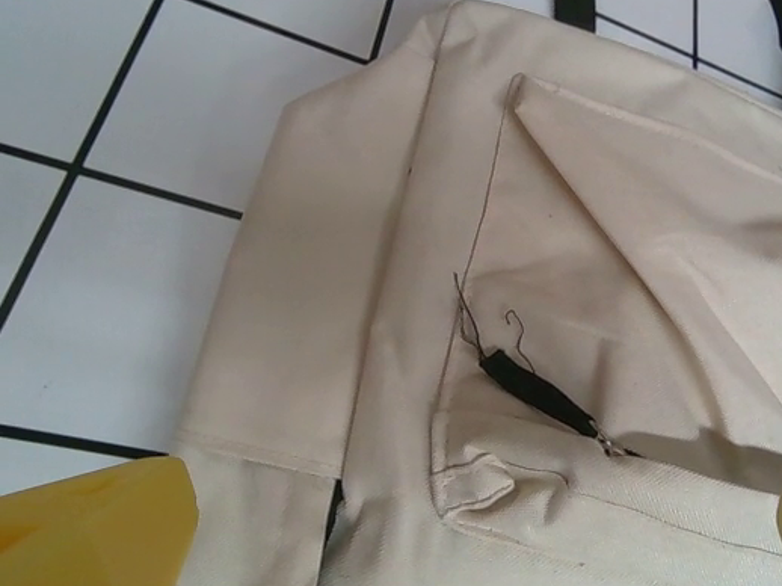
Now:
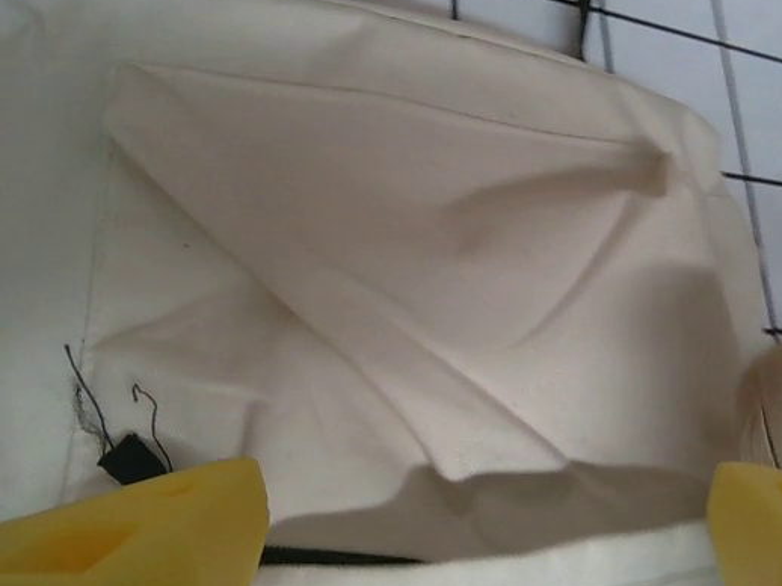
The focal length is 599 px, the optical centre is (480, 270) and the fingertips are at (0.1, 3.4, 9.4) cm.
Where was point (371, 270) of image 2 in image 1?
[697, 256]
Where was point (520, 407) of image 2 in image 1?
out of view
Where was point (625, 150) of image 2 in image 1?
out of view
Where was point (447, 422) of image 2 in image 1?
[742, 392]
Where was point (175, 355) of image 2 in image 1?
[538, 296]
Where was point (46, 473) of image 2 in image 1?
[430, 369]
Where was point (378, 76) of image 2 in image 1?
[691, 119]
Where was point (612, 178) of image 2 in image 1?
out of view
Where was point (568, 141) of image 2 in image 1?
out of view
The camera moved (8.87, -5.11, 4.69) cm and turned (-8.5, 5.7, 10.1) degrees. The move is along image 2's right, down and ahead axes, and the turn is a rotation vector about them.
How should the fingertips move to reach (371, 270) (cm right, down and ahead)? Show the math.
Match in image 1: (697, 256)
Lens distortion: small
With the camera's turn undone = (697, 256) rotated by (8.5, -5.7, -10.1) degrees = (622, 136)
Parallax in x = 622 − 371 = 251 px
Pixels from centre = 622 − 480 = 142 px
Depth = (focal length × move right − pixels from centre × move ahead) / parallax = (599 × 8.87 − 142 × 4.69) / 251 = (5313.13 − 665.98) / 251 = 4647.15 / 251 = 18.5 cm
Right of the camera = (x − centre x) × depth / focal length = (371 − 480) × 18.5 / 599 = -3.4 cm
Down from the camera = (y − centre y) × depth / focal length = (270 − 270) × 18.5 / 599 = 0.0 cm
Offset = (right, down, depth) − fingertips = (-3.4, 0.0, 18.5) − (0.1, 3.4, 9.4) = (-3.5, -3.4, 9.1) cm
Would closing now pinch that exact spot? no
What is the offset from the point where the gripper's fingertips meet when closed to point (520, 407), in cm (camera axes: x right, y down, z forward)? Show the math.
Match in image 1: out of view, so can't triangulate
Depth by eye ≈ 19.8 cm
Right of the camera = (x − centre x) × depth / focal length = (520 − 480) × 19.8 / 599 = 1.3 cm
Down from the camera = (y − centre y) × depth / focal length = (407 − 270) × 19.8 / 599 = 4.5 cm
Offset = (right, down, depth) − fingertips = (1.3, 4.5, 19.8) − (0.1, 3.4, 9.4) = (1.2, 1.1, 10.4) cm
Would closing now pinch that exact spot? no
